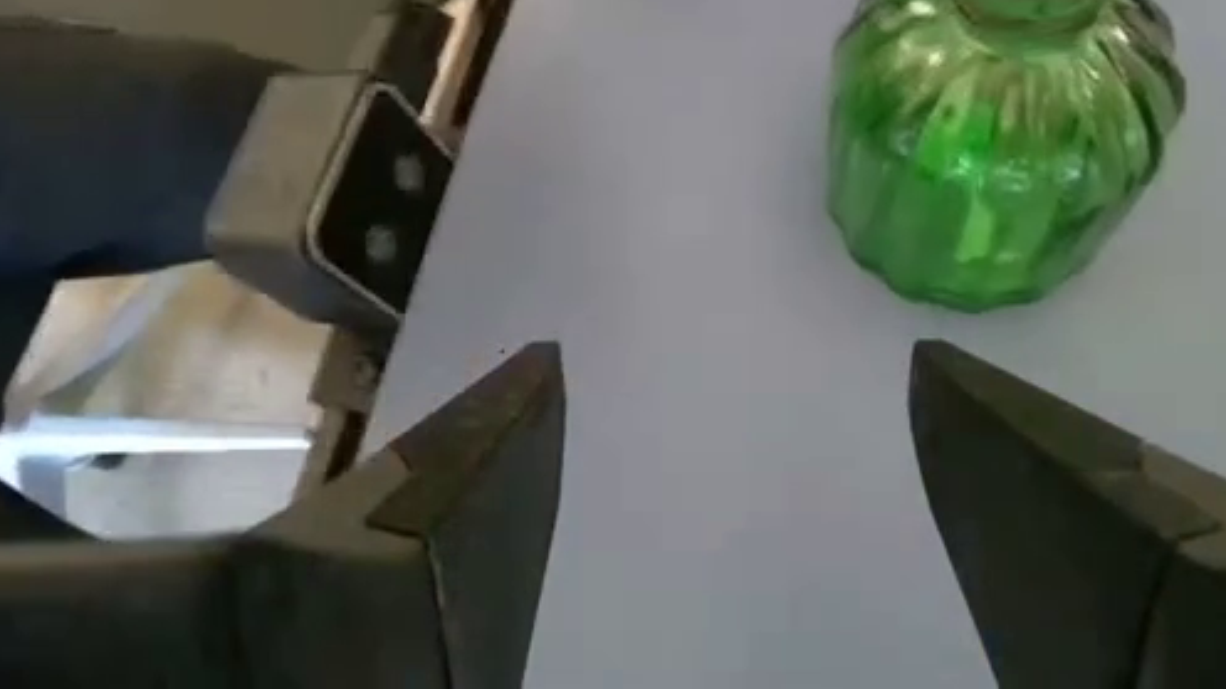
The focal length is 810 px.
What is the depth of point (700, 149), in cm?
21.2
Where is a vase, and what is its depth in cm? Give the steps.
Pixel: (1002, 95)
Endpoints: (831, 88), (1185, 88)
Apparent size = 1185 − 831 = 354 px
Real size ≈ 6.3 cm
Depth = focal length × real size ÷ apparent size = 810 × 6.3 ÷ 354 = 14.4 cm
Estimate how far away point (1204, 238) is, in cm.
17.8
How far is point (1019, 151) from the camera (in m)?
0.139
